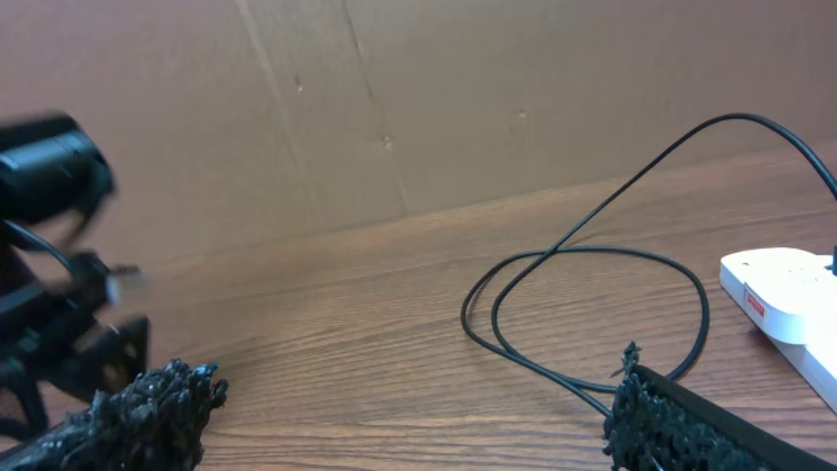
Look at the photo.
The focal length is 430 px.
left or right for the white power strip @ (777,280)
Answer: Right.
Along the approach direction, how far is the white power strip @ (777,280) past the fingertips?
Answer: 179 mm.
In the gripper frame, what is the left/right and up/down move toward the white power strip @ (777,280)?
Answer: 248 mm right and 78 mm down.
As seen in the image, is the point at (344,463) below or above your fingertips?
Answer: Below.
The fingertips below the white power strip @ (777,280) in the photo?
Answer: Yes.
